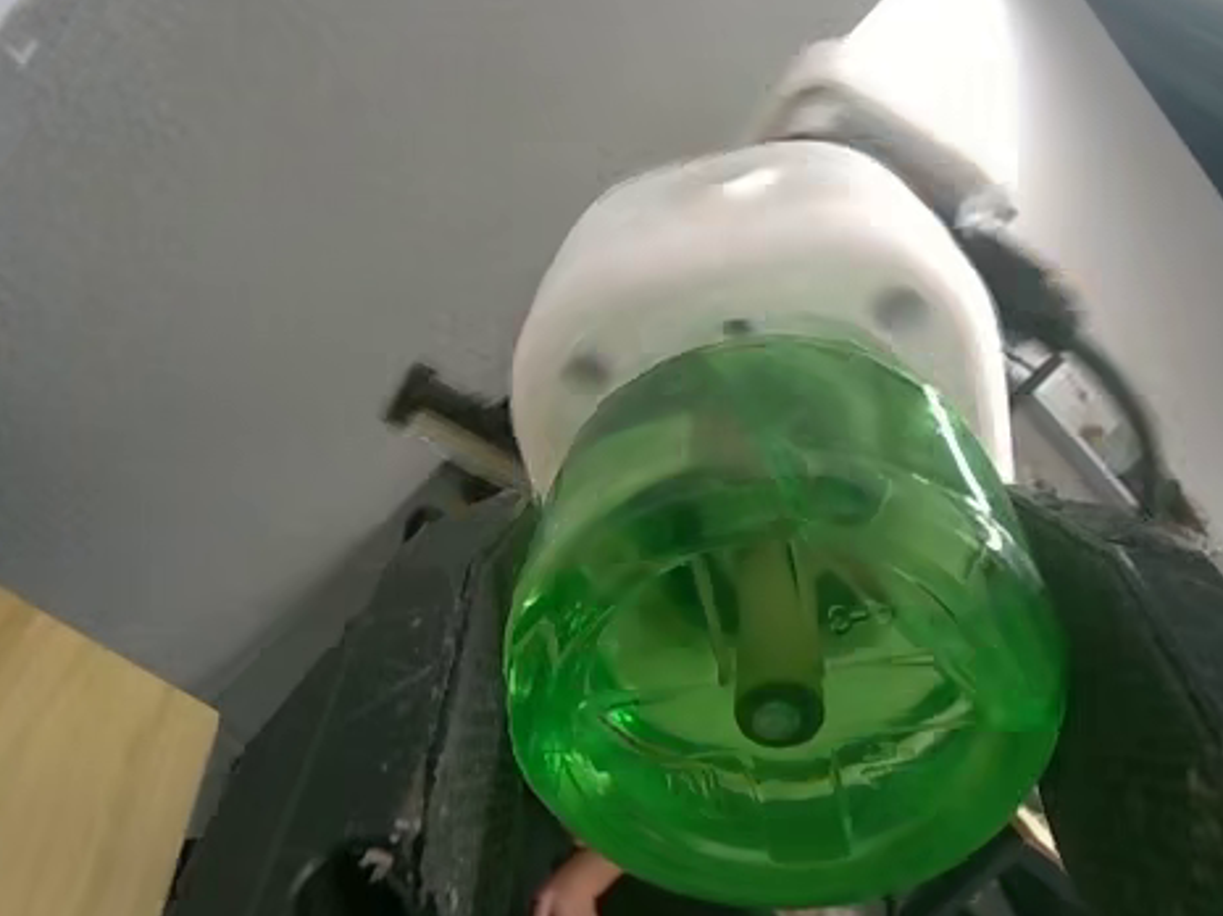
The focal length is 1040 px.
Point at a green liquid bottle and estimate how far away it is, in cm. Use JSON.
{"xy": [782, 640], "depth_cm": 7.8}
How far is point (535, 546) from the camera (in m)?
0.081
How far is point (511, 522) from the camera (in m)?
0.083
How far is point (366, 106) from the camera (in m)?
0.648
